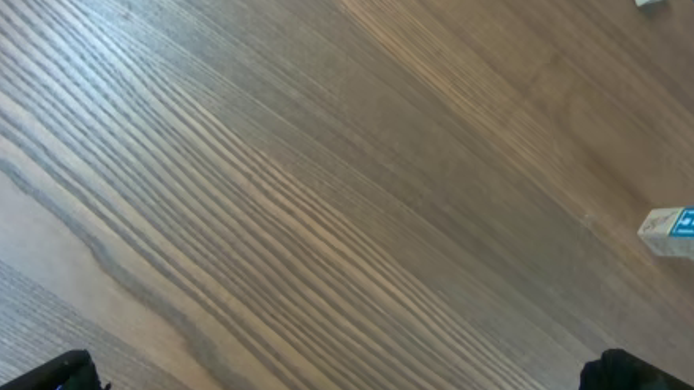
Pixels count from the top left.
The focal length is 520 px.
Prompt: I want the one farther from the camera, the spot at pixel 230,191 or the spot at pixel 440,13.
Response: the spot at pixel 440,13

Prompt: I want the one farther from the camera, the spot at pixel 690,292 or the spot at pixel 242,202.
Response: the spot at pixel 690,292

Prompt: Estimate depth: the spot at pixel 215,209. In cm, please.
Response: 34.1 cm

Prompt: camera to the spot at pixel 256,215 distance pls
In cm, please.
Response: 34.7 cm

Prompt: Along the viewing direction, how far away is the spot at pixel 375,357 (cm)?
Response: 36.0 cm

Prompt: Calculate the distance from the spot at pixel 690,292 to the spot at pixel 242,202. In cm, please.
Response: 38.6 cm

Prompt: Give the 3D distance separating the spot at pixel 215,209 and the spot at pixel 440,13. In cm, please.
Response: 22.7 cm

